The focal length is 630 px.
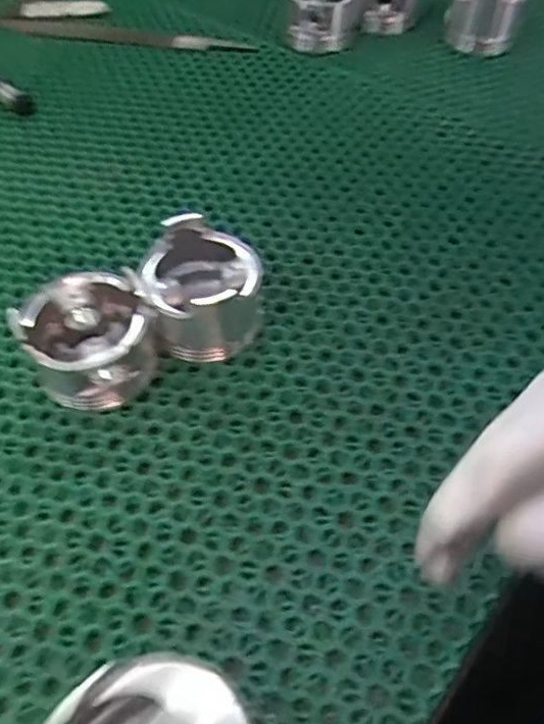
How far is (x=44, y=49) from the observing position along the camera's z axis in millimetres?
538

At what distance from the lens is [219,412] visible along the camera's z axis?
33.3cm

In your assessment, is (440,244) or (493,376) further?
(440,244)

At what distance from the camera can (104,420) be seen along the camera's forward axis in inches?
12.98

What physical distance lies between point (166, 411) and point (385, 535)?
0.418 feet

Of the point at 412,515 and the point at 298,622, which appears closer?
the point at 298,622

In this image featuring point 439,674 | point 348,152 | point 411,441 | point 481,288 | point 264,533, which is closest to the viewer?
point 439,674

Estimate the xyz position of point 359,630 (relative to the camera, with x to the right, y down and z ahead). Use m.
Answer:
(0.038, 0.115, 0.272)

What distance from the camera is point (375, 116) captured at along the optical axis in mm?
484

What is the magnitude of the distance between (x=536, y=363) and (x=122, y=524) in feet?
0.774

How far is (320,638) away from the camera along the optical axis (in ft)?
0.886

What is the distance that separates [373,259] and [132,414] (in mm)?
179

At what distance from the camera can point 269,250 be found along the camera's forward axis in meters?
0.401

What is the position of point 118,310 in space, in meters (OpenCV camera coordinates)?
(-0.086, -0.029, 0.349)

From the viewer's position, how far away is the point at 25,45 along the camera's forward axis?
1.777 feet

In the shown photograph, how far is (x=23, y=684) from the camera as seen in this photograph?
257 millimetres

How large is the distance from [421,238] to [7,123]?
323 mm

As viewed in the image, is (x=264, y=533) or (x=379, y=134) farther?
(x=379, y=134)

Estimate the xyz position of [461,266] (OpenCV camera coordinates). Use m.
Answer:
(0.117, -0.059, 0.393)

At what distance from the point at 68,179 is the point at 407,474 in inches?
12.14

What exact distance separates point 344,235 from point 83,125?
22.7 cm

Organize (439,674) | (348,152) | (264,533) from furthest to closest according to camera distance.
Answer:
(348,152) → (264,533) → (439,674)

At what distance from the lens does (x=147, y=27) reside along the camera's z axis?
1.847 feet
